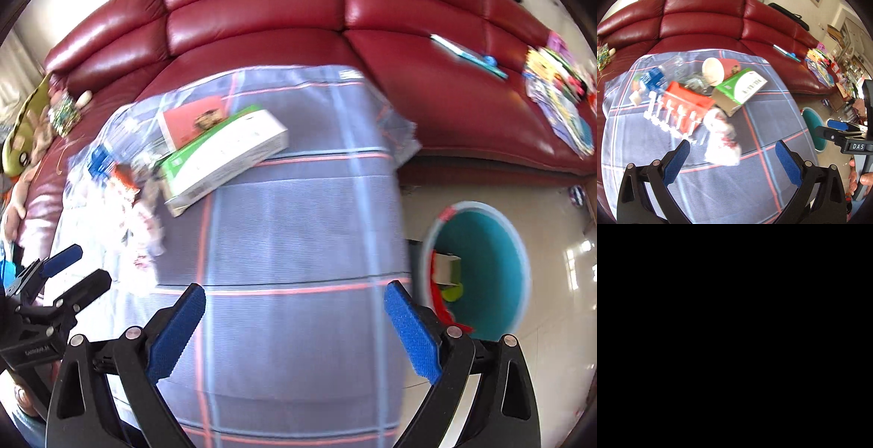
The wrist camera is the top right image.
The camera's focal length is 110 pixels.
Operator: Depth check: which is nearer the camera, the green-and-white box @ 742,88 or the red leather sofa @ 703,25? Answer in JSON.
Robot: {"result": "green-and-white box"}
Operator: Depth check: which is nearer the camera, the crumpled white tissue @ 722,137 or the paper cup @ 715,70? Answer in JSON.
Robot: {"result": "crumpled white tissue"}
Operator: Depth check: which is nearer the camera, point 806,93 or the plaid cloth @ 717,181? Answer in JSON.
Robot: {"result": "plaid cloth @ 717,181"}
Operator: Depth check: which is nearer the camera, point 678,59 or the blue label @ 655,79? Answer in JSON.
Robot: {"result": "blue label @ 655,79"}
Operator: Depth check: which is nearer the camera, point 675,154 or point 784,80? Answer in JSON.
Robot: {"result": "point 675,154"}
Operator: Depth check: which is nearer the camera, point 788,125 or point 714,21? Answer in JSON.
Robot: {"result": "point 788,125"}
